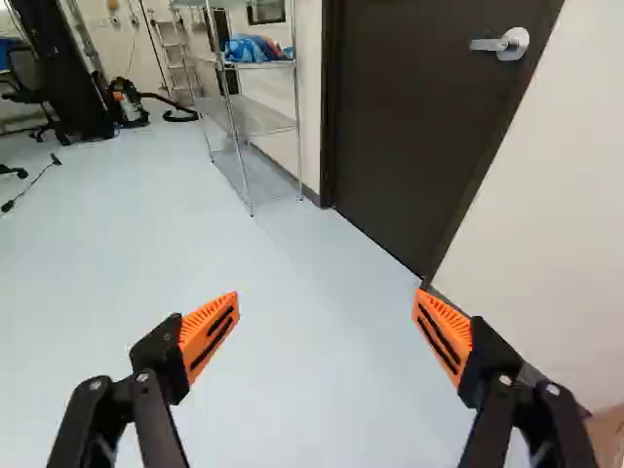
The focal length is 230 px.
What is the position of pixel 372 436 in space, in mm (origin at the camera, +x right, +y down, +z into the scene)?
(153, 556, 664)

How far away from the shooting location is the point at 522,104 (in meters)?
0.585

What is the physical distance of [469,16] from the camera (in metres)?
0.636

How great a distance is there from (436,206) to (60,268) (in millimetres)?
1840

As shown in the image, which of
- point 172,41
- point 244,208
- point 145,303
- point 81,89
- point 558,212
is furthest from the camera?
point 172,41

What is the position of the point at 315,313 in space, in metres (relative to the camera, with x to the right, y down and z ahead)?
(-0.020, 0.288, 0.964)

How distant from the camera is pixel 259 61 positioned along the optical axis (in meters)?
1.064

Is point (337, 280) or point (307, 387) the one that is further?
point (337, 280)

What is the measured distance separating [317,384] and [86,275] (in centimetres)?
123.2

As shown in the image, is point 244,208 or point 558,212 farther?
point 244,208

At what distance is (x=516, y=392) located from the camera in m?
0.099

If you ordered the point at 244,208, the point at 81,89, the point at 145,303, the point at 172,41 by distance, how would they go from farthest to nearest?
the point at 172,41
the point at 81,89
the point at 244,208
the point at 145,303

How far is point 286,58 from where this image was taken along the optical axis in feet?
3.883

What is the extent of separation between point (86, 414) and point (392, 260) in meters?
1.208

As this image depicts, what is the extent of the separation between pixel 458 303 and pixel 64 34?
13.483 ft

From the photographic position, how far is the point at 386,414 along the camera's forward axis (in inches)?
27.65

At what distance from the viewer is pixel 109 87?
9.673 feet

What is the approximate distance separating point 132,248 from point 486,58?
1.731 meters

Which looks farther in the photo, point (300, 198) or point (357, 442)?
point (300, 198)

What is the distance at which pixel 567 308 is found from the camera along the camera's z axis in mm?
654

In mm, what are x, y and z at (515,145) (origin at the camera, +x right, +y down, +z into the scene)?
(539, -272, 629)

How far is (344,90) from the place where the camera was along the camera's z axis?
1120 mm

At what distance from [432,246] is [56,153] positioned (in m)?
3.842
